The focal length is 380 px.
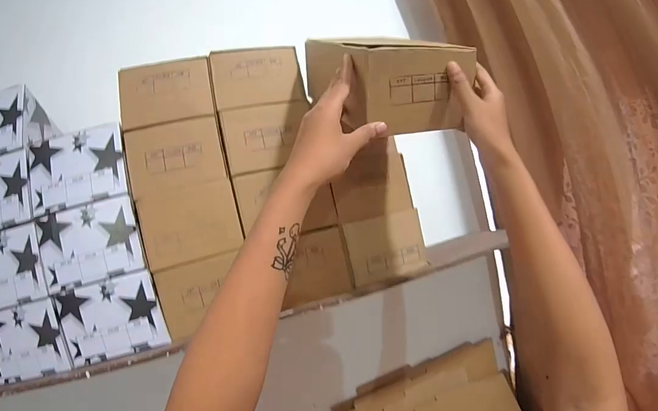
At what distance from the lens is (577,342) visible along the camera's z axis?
0.213m

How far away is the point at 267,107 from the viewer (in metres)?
0.534

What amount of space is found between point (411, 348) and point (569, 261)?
2.347ft

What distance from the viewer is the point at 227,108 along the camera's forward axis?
1.693 feet

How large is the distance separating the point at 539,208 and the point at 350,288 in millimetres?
326

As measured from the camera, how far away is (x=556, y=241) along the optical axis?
0.267 m

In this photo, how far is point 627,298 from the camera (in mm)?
556

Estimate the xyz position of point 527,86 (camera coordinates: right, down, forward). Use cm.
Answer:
(44.5, -28.1, 73.5)

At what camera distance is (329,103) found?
35.7cm

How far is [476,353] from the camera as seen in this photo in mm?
927

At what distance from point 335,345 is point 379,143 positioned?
483 mm

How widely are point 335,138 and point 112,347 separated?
38.9 cm

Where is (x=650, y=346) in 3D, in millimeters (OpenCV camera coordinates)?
(649, 271, 503)

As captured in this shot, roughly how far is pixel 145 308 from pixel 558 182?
838 millimetres

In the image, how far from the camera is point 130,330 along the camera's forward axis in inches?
16.67

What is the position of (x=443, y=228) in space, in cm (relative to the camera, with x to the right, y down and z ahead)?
(31.1, 6.1, 98.4)

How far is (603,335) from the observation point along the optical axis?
8.03 inches

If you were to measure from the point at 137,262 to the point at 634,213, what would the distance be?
84.1cm
